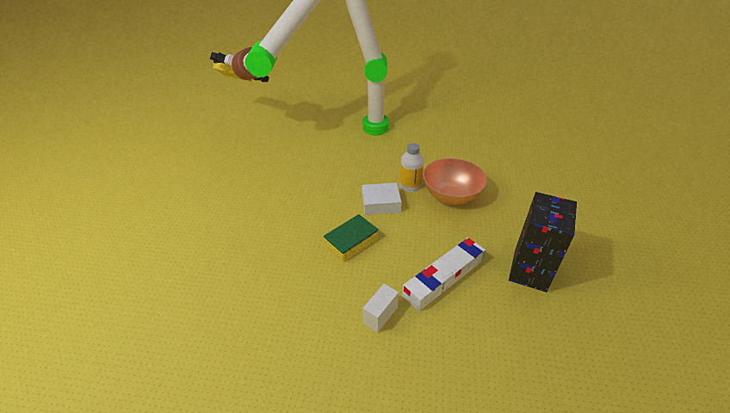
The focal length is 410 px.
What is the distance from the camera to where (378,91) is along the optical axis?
1143mm

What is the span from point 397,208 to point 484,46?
112.5 cm

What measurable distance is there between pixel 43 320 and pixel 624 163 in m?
1.393

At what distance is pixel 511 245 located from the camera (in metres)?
0.886

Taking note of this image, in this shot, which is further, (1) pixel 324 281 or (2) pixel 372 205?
(2) pixel 372 205

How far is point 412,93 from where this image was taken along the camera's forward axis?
142.4cm

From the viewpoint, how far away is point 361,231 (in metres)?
0.878

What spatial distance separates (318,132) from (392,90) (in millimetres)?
366

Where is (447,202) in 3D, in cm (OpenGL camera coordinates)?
(19.3, 0.9, -95.1)

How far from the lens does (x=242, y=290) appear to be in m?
0.806

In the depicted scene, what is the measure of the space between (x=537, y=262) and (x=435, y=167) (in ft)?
1.214

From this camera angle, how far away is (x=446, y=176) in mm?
1042

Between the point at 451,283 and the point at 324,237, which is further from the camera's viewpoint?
the point at 324,237

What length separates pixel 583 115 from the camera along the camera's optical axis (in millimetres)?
1296

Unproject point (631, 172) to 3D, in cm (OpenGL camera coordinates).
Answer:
(70.6, 9.0, -107.4)

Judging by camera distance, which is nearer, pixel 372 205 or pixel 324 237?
pixel 324 237

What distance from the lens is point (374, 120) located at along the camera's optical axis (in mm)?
1204

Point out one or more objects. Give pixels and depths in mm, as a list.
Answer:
- sponge [350, 237]: 863 mm
- bowl [454, 181]: 1040 mm
- box [381, 199]: 953 mm
- bottle [411, 169]: 976 mm
